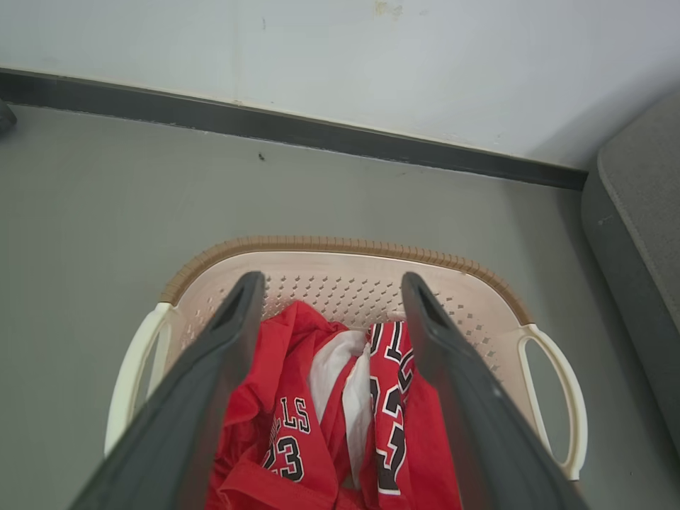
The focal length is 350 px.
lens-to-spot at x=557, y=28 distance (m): 0.40
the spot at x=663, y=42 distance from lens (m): 0.42
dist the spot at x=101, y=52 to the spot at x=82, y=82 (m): 0.05
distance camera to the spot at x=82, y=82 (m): 0.41
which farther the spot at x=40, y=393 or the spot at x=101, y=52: spot at x=101, y=52
